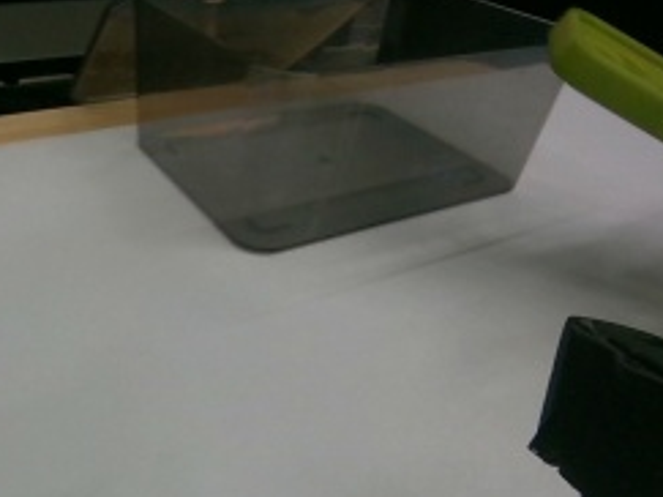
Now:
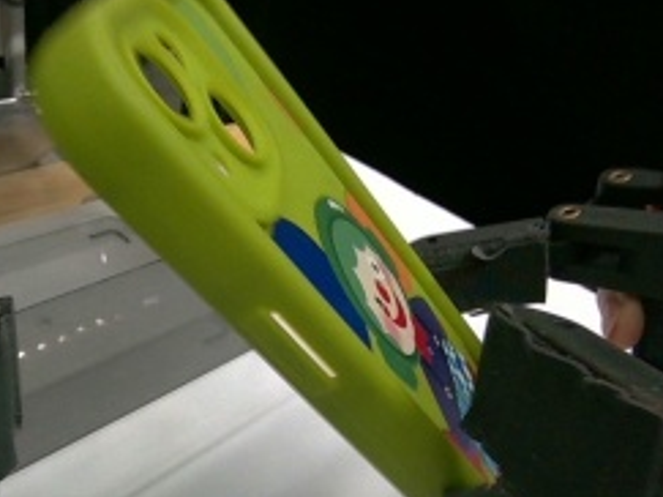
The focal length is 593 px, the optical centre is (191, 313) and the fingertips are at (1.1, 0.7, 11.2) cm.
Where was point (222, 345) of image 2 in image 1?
[481, 186]
